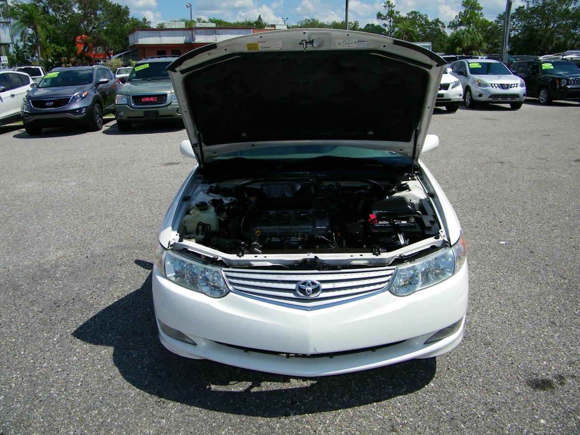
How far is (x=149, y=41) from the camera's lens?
1898 inches

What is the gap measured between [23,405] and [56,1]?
62399 millimetres

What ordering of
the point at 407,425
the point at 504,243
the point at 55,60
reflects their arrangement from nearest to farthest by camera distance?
the point at 407,425 → the point at 504,243 → the point at 55,60

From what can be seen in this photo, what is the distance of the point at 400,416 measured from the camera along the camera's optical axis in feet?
8.25

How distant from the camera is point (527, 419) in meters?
2.46

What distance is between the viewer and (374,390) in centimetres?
272

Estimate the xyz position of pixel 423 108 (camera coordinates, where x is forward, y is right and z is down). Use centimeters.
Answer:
(331, 98, -80)

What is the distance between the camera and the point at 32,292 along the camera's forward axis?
156 inches

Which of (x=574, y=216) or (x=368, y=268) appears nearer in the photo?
(x=368, y=268)

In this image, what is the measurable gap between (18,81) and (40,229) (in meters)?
10.4

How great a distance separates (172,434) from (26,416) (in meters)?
0.88

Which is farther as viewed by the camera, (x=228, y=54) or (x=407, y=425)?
(x=228, y=54)

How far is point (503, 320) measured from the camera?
11.2 ft

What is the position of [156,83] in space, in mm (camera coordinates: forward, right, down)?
(12086, -3557, -3568)

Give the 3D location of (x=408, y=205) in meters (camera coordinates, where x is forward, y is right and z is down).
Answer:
(3.37, 0.88, -0.09)

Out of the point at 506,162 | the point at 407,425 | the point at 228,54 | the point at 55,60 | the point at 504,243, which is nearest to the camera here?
the point at 407,425

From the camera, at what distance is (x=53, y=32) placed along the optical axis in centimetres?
4534

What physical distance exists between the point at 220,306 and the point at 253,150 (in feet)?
5.57

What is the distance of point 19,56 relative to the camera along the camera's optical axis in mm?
45719

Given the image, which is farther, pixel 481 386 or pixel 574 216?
pixel 574 216

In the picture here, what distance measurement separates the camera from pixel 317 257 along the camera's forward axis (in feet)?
8.64

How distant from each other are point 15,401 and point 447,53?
160 ft

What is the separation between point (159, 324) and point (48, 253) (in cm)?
266
